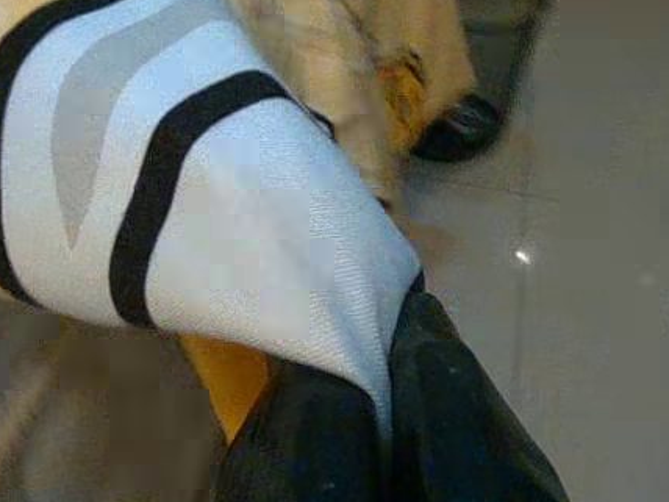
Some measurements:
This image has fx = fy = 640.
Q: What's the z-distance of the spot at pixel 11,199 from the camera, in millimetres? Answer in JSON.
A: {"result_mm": 95}
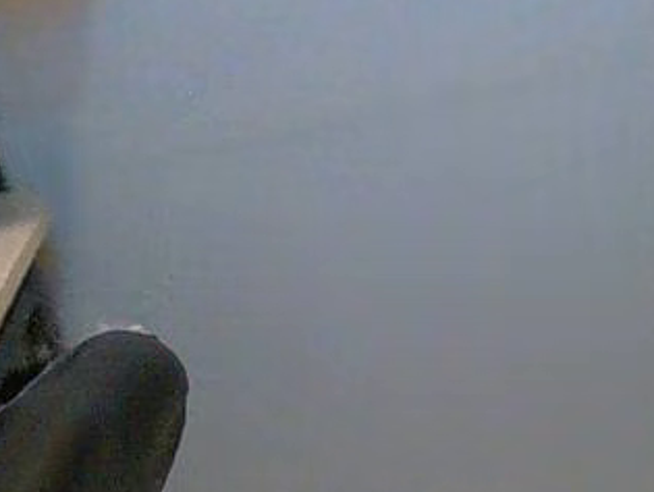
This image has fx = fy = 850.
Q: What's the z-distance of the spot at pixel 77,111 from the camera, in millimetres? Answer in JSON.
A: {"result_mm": 636}
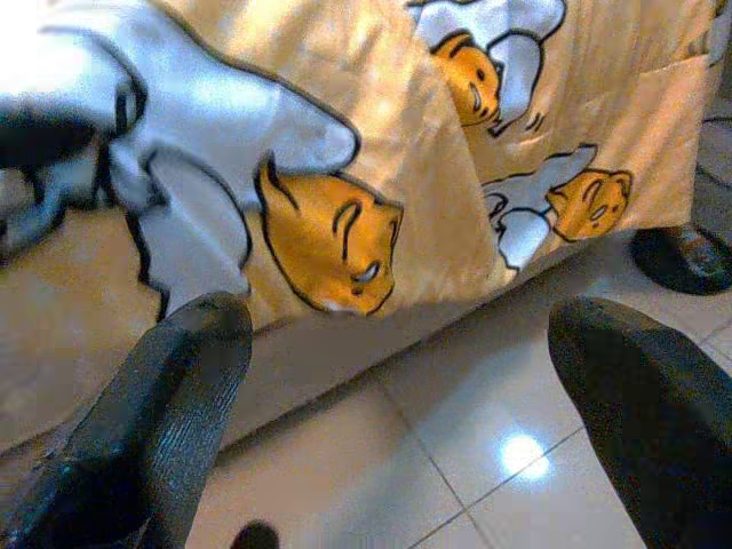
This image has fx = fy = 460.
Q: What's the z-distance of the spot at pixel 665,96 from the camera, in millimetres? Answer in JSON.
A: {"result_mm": 599}
